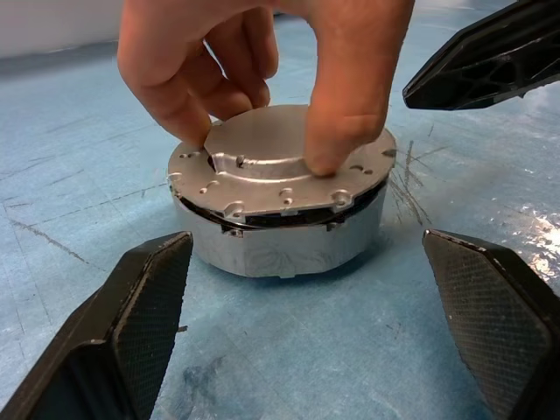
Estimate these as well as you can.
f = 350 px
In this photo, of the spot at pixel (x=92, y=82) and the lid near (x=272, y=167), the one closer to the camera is the lid near (x=272, y=167).
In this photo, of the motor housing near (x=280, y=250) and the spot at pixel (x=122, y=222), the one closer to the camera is the motor housing near (x=280, y=250).
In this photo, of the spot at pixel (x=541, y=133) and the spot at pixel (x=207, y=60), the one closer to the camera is the spot at pixel (x=207, y=60).
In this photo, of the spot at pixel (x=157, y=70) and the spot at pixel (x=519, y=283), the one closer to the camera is the spot at pixel (x=519, y=283).
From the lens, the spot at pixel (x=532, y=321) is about 60 millimetres away.
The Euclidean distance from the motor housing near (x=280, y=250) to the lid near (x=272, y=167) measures 30 millimetres.
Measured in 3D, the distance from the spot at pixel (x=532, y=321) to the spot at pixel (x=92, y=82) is 422 millimetres.
